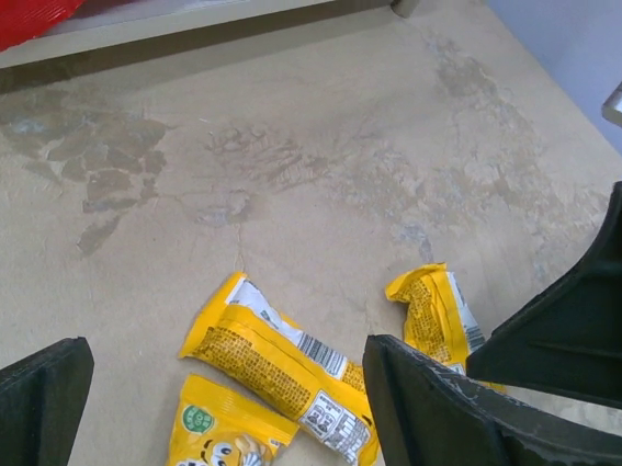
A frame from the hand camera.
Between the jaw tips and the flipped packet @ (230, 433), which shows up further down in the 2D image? the flipped packet @ (230, 433)
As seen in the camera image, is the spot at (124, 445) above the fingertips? no
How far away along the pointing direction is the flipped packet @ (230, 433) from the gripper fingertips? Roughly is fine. 2 centimeters
